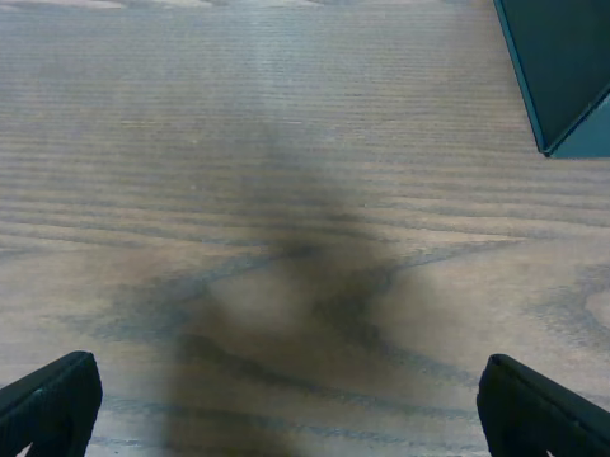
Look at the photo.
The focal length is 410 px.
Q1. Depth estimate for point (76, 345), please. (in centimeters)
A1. Looks like 18.7 centimeters.

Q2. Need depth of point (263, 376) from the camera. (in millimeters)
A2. Roughly 186 millimeters.

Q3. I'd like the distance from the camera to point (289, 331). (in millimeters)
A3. 194 millimeters or so.

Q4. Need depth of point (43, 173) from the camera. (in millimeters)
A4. 224 millimeters or so.

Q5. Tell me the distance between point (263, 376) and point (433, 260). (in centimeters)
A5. ~10.1 centimeters

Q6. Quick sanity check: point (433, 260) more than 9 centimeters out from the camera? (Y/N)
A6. Y

